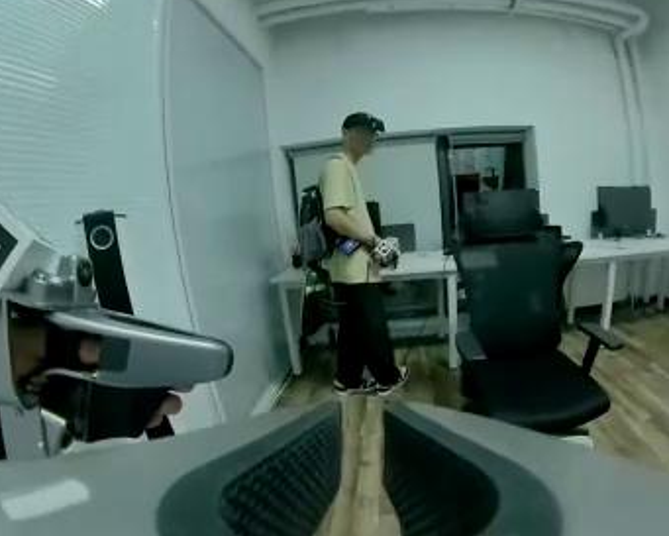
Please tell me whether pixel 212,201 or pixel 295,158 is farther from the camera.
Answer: pixel 295,158
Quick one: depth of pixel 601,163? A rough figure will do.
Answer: 2.1 meters
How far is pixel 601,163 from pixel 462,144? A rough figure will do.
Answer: 1.4 meters
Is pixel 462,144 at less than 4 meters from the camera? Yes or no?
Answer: yes
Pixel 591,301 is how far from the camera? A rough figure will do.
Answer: 2.3 meters
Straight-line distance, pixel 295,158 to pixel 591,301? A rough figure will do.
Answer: 3.2 meters
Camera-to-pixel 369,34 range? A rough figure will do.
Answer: 2.2 meters
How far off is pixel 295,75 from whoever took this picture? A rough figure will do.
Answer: 2.4 meters
